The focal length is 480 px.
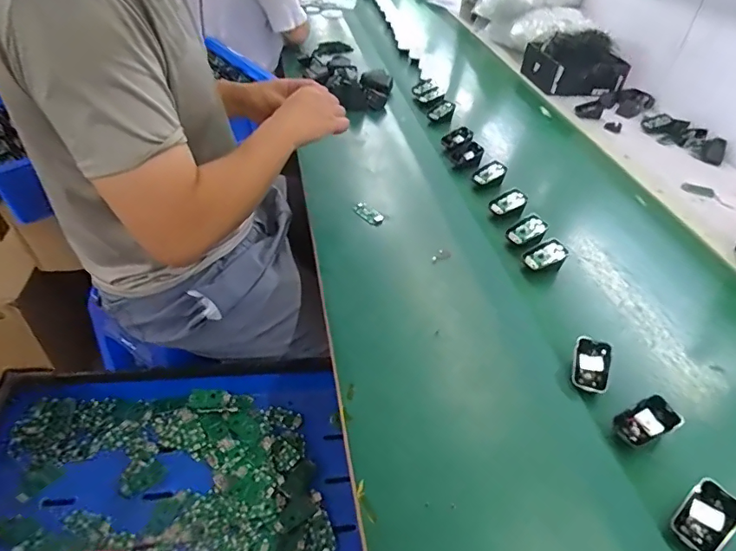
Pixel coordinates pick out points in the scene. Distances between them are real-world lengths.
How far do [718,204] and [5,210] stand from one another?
1486mm

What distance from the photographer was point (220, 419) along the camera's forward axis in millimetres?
810

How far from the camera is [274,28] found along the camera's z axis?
144.7 centimetres

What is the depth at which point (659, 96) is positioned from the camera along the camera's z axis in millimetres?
1332

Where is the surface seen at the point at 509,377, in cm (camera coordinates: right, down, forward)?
(19.2, 13.8, 64.9)

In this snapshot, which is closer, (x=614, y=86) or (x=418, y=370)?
(x=418, y=370)

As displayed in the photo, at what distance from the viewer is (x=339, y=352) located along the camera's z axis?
0.65m

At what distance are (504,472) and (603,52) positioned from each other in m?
1.29

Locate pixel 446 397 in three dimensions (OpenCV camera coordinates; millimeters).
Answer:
(100, 157, 616)

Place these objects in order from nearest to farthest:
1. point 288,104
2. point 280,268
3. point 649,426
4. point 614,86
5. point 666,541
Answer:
1. point 666,541
2. point 649,426
3. point 288,104
4. point 280,268
5. point 614,86

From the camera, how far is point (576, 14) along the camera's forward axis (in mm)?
1566

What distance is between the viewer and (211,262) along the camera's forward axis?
0.81 m

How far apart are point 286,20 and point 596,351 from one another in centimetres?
131.1

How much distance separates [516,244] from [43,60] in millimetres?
706

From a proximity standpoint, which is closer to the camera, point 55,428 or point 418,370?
point 418,370

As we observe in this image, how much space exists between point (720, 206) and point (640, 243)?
211 millimetres

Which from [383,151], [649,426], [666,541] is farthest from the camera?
[383,151]

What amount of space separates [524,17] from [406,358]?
1.35 meters

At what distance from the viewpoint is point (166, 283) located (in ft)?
2.50

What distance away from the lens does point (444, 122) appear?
3.909ft

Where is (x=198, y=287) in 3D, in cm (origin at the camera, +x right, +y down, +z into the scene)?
(-26.4, 1.9, 76.2)

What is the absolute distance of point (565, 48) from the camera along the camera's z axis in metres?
1.35
